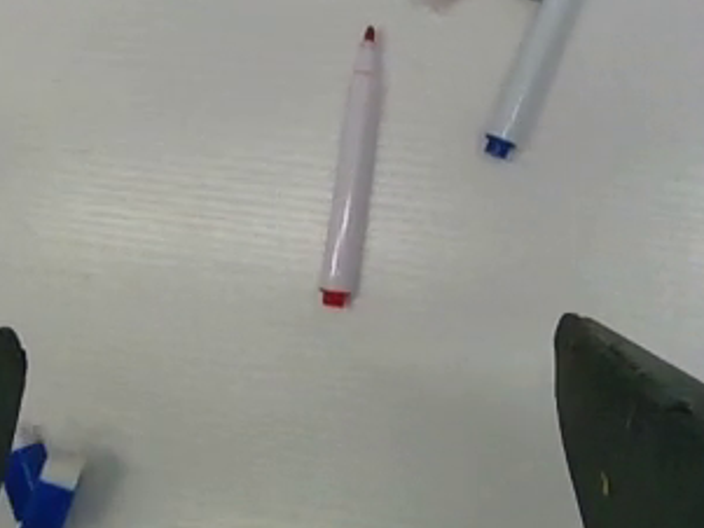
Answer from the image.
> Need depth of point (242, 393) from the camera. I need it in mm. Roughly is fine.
Roughly 296 mm.
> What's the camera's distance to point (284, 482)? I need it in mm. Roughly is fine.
Roughly 292 mm.
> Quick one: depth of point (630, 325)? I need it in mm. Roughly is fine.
Roughly 269 mm.
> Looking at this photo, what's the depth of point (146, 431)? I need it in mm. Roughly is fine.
Roughly 303 mm.
